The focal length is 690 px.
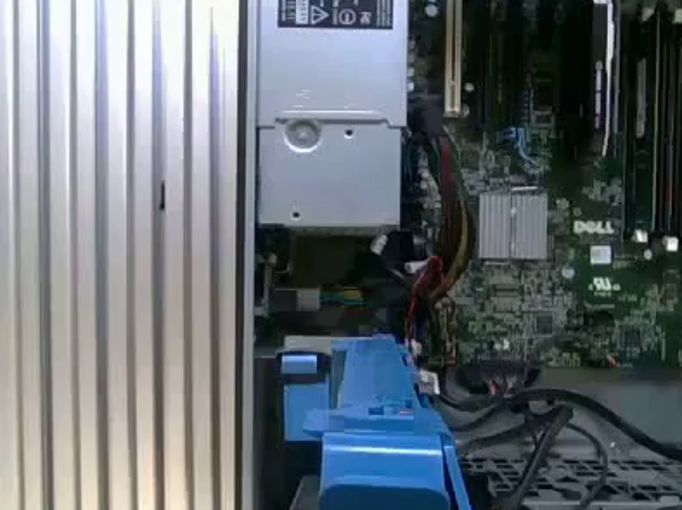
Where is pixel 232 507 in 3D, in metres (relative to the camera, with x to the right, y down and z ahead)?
(-0.074, 0.172, 0.456)

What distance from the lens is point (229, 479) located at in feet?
1.501

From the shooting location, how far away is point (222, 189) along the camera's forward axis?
1.519ft

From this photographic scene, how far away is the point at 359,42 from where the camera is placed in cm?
30.3

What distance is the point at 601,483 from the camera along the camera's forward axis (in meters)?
0.379

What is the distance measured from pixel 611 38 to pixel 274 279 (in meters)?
0.227

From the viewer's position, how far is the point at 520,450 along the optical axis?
0.454 metres

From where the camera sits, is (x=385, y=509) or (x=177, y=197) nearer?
(x=385, y=509)

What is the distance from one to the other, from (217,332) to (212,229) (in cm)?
7.0

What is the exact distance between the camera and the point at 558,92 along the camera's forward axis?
450 millimetres

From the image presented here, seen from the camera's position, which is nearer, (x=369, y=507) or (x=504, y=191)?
(x=369, y=507)

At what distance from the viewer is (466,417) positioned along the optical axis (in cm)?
45.8

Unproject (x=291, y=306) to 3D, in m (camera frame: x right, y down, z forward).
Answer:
(-0.024, 0.026, 0.336)

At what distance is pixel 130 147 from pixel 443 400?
26.8cm

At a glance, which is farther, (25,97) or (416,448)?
(25,97)

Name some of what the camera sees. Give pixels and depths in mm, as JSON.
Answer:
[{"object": "blue carrier", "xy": [386, 507], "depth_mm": 100}]

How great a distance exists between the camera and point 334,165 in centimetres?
30.3

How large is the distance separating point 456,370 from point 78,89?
1.035 ft
